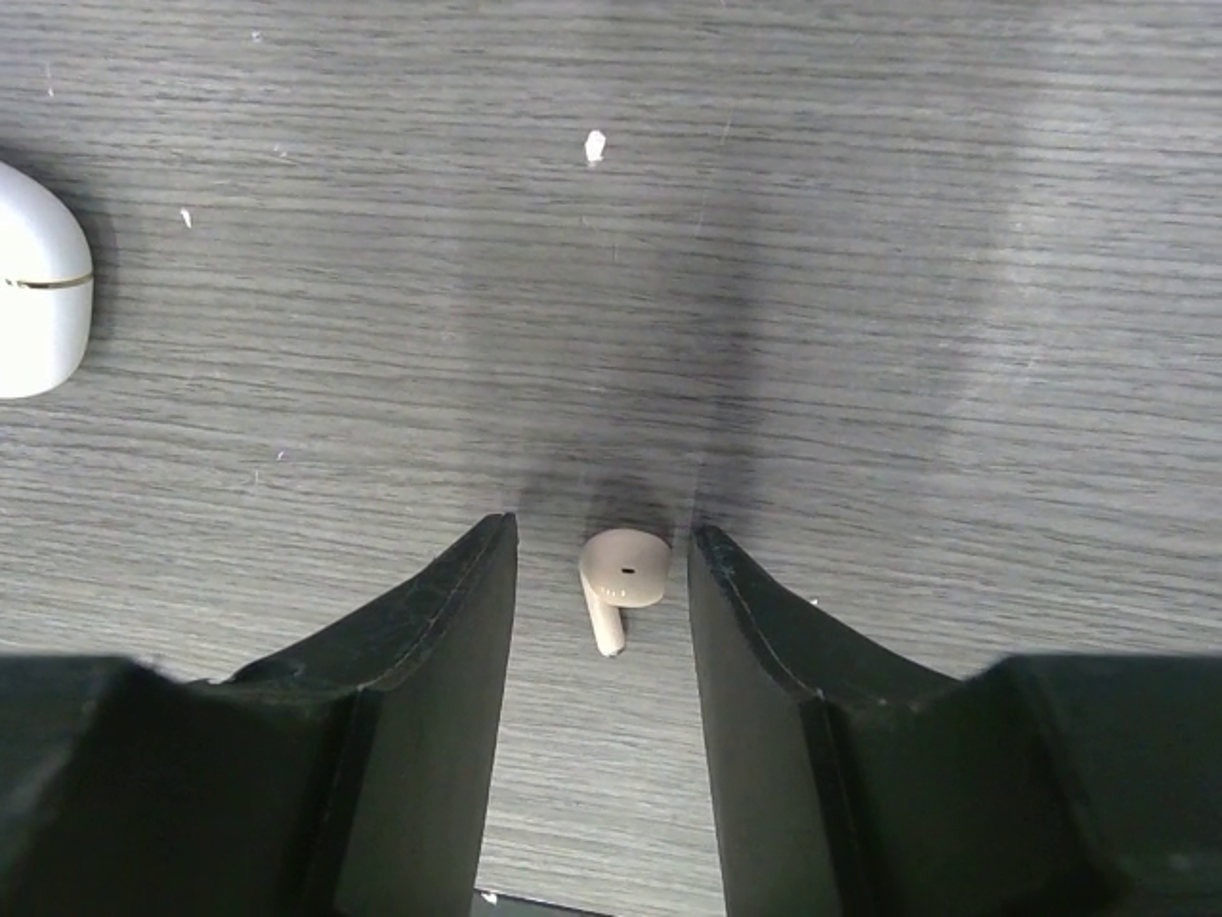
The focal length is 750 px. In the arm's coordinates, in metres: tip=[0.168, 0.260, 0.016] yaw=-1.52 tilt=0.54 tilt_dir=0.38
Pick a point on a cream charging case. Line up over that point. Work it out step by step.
Cream charging case: at (44, 249)
Where the gripper would land: (601, 543)
Offset right in the picture ≈ -0.098 m
Offset up in the picture ≈ 0.057 m
Picture right, in the arm's axes = (cos(yaw), sin(yaw)) = (cos(-1.52), sin(-1.52)) = (0.051, -0.999)
Picture up, in the arm's axes = (-sin(yaw), cos(yaw)) = (0.999, 0.051)
Move = offset right · picture right + offset up · picture up = -0.098 · (0.051, -0.999) + 0.057 · (0.999, 0.051) = (0.052, 0.101) m
New position = tip + move = (0.168, 0.260) + (0.052, 0.101) = (0.220, 0.361) m
Length of the move = √(0.052² + 0.101²) = 0.114 m
Already lined up (within 0.02 m)? 0.114 ≥ 0.02, so no
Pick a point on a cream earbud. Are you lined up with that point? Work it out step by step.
Cream earbud: at (625, 562)
Where the gripper would land: (601, 543)
Offset right in the picture ≈ 0.005 m
Offset up in the picture ≈ -0.003 m
Picture right, in the arm's axes = (cos(yaw), sin(yaw)) = (cos(-1.52), sin(-1.52)) = (0.051, -0.999)
Picture up, in the arm's axes = (-sin(yaw), cos(yaw)) = (0.999, 0.051)
Move = offset right · picture right + offset up · picture up = 0.005 · (0.051, -0.999) + (-0.003) · (0.999, 0.051) = (-0.003, -0.005) m
New position = tip + move = (0.168, 0.260) + (-0.003, -0.005) = (0.165, 0.255) m
Length of the move = √((-0.003)² + (-0.005)²) = 0.006 m
Lined up (within 0.02 m)? 0.006 < 0.02, so yes
